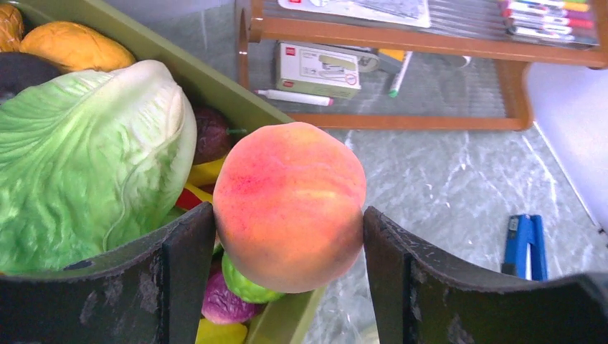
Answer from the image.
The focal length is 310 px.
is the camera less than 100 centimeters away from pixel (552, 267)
Yes.

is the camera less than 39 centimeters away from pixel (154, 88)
Yes.

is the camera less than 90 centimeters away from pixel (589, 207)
Yes.

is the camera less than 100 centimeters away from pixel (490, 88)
Yes.

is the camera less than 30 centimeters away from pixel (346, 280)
No.

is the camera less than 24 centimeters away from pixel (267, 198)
Yes.

